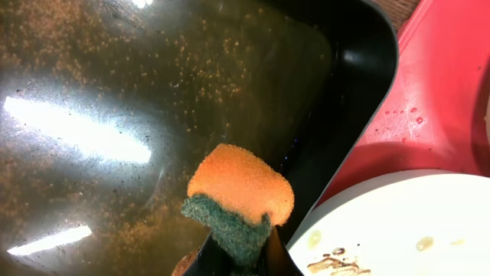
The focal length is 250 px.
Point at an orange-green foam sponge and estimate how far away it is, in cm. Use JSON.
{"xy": [235, 179], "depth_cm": 8.0}
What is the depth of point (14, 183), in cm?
14.7
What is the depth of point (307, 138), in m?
0.13
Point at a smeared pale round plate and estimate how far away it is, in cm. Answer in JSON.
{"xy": [402, 226], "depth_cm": 17.2}
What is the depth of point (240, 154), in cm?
8.7
